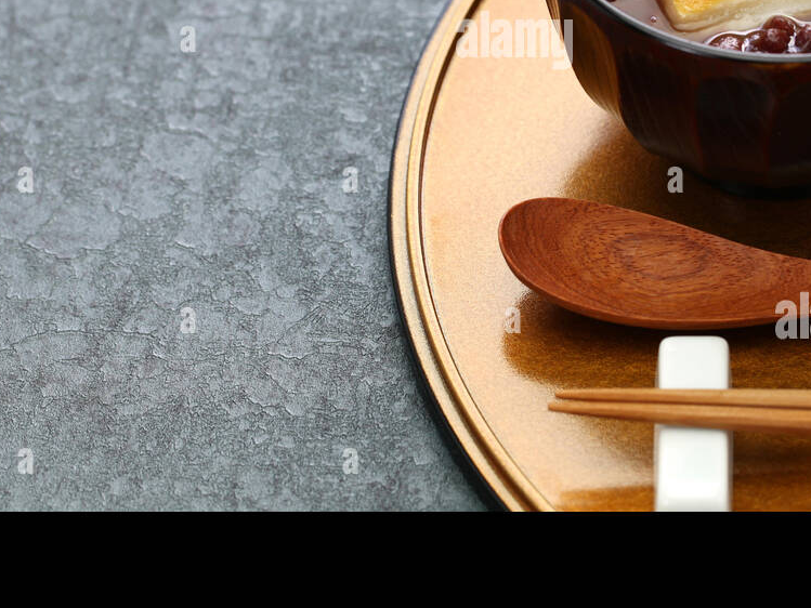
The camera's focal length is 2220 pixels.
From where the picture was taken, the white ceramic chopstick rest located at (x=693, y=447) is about 46.8 cm away.
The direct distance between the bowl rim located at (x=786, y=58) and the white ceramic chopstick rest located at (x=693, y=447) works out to 8.4 cm.
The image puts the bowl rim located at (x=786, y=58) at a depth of 46.8 cm.
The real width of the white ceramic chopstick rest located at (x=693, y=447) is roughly 1.5 cm.
